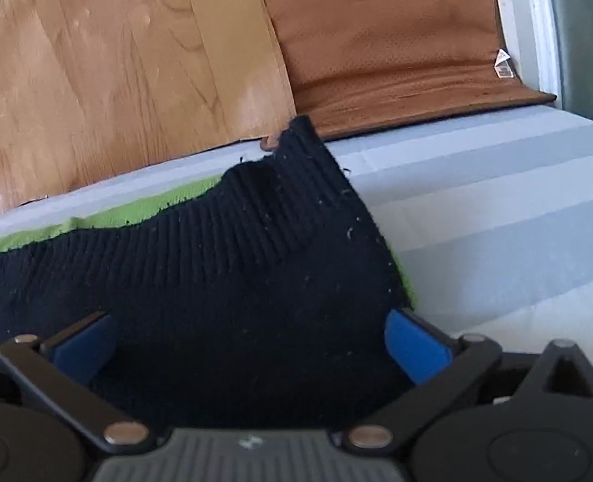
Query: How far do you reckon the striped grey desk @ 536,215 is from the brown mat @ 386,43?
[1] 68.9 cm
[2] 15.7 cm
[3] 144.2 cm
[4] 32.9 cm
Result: 4
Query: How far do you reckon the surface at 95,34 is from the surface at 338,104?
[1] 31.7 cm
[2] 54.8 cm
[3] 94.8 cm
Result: 1
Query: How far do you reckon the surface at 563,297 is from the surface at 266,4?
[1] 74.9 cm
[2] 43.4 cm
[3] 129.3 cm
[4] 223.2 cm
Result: 2
